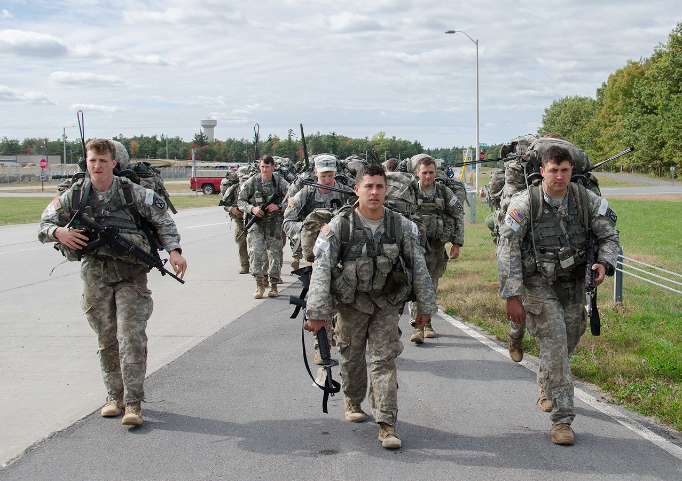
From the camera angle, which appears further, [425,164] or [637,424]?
[425,164]

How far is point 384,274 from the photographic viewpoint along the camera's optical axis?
15.3 ft

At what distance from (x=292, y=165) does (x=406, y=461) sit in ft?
31.3

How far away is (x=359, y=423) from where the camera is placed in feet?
16.4

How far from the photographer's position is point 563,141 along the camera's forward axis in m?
5.70

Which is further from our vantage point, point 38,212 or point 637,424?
point 38,212

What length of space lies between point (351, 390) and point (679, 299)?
6908 millimetres

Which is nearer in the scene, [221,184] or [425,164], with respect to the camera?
[425,164]

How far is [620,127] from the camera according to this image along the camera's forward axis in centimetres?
6819

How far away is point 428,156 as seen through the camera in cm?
757

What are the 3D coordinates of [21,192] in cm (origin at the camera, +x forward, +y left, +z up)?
(4912, 2366, 354)

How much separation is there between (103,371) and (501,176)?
15.0 feet

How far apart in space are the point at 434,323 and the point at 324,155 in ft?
9.47

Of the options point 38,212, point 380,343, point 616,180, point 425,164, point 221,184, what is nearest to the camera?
point 380,343

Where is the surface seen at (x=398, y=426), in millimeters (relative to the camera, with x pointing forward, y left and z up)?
(4902, -422, -1372)

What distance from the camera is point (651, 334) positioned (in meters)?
7.31

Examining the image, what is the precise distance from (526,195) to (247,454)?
2.73m

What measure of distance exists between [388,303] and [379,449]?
1.00 metres

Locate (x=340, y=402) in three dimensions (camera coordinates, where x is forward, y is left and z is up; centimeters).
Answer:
(551, 0, -135)

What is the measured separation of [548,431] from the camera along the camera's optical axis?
480 centimetres

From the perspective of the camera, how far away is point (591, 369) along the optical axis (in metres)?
6.16

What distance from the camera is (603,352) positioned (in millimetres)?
6645

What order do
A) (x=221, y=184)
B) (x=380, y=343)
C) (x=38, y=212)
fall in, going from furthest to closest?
(x=38, y=212) > (x=221, y=184) > (x=380, y=343)
